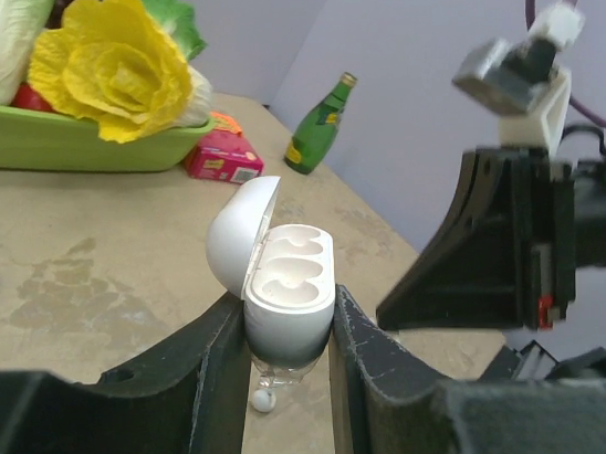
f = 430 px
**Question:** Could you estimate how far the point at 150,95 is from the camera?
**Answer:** 40.8 centimetres

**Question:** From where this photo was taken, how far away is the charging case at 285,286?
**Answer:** 11.4 centimetres

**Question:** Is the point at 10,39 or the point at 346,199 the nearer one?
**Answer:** The point at 10,39

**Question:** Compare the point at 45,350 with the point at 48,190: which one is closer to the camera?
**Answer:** The point at 45,350

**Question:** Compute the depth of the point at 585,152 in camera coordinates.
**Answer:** 62.7 centimetres

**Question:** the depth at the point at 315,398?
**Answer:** 39.9 centimetres

